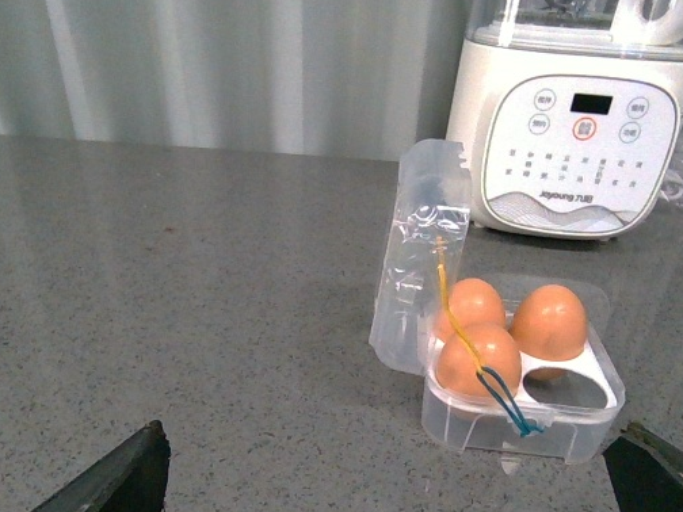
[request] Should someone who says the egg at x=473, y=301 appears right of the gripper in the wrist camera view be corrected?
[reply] No.
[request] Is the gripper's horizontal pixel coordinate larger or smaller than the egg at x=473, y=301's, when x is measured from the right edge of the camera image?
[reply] Larger.
